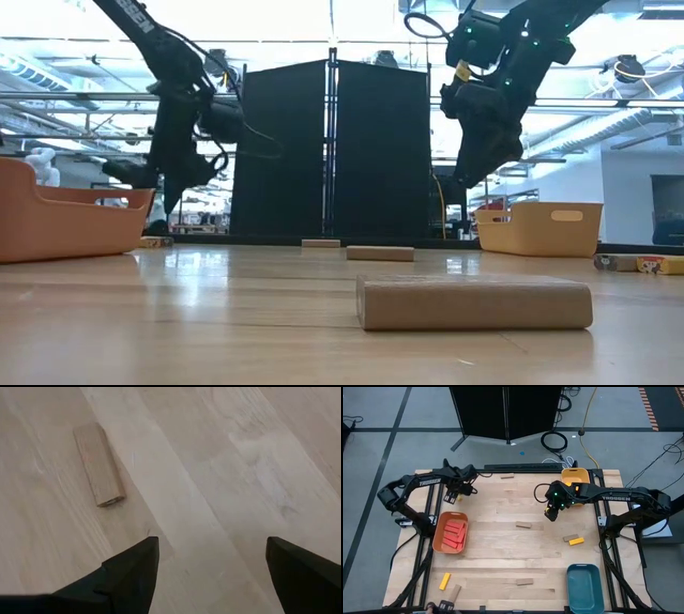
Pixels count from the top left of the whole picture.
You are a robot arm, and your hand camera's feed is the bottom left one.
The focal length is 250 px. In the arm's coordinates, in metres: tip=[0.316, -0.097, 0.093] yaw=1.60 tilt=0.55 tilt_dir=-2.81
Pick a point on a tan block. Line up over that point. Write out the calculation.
Tan block: at (98, 464)
Where the gripper would land: (226, 544)
Gap right in the image ≈ -0.112 m
Gap up in the image ≈ 0.071 m
Image right, in the arm's axes = (cos(yaw), sin(yaw)) = (cos(1.60), sin(1.60)) = (-0.029, 1.000)
Image up, in the arm's axes = (-sin(yaw), cos(yaw)) = (-1.000, -0.029)
Move = gap right × image right + gap up × image up = -0.112 × (-0.029, 1.000) + 0.071 × (-1.000, -0.029) = (-0.068, -0.114) m
Goal = tip + move = (0.316, -0.097) + (-0.068, -0.114) = (0.248, -0.211) m
Length of the move = √((-0.068)² + (-0.114)²) = 0.133 m
Lined up before moving (within 0.02 m)? 0.133 ≥ 0.02, so no
